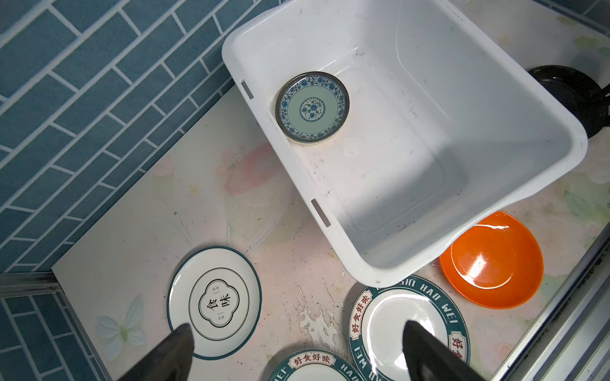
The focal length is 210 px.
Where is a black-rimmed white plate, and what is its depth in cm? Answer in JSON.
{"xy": [214, 299], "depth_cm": 39.9}
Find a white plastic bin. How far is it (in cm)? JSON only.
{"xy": [456, 137], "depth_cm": 38.1}
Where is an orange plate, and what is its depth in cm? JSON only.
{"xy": [492, 265], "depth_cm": 35.7}
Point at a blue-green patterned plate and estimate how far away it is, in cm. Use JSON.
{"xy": [312, 105], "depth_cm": 44.1}
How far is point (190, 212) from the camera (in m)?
0.45
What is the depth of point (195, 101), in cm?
47.8
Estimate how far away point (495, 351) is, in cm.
33.4
